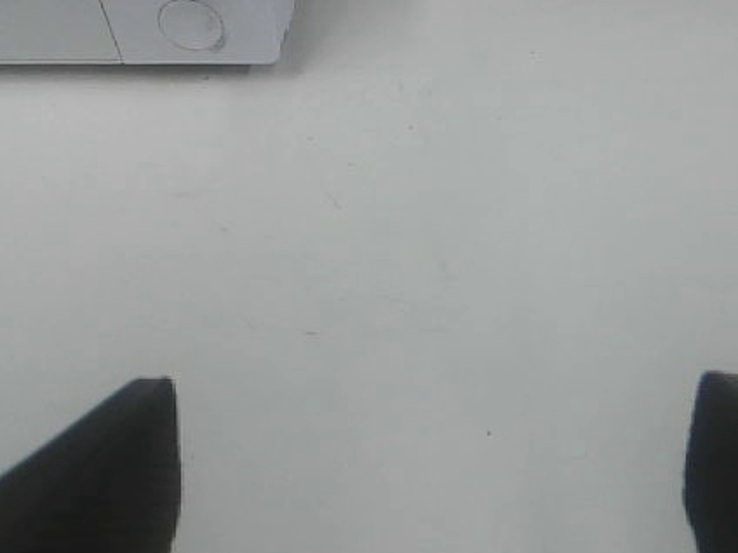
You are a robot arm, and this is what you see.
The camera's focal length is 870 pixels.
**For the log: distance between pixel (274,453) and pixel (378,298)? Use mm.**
A straight line from pixel (274,453) to pixel (378,298) would be 91 mm long.

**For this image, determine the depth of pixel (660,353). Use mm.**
The camera depth at pixel (660,353) is 400 mm.

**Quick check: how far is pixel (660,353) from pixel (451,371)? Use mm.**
A straight line from pixel (660,353) to pixel (451,371) would be 97 mm long.

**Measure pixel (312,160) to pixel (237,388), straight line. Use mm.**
The actual distance between pixel (312,160) and pixel (237,388) is close to 146 mm.

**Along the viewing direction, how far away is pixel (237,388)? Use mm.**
The distance from the camera to pixel (237,388) is 406 mm.

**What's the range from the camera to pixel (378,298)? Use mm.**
Pixel (378,298) has a depth from the camera of 430 mm.

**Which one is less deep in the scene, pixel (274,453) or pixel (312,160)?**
Checking pixel (274,453) against pixel (312,160), the one with less depth is pixel (274,453).

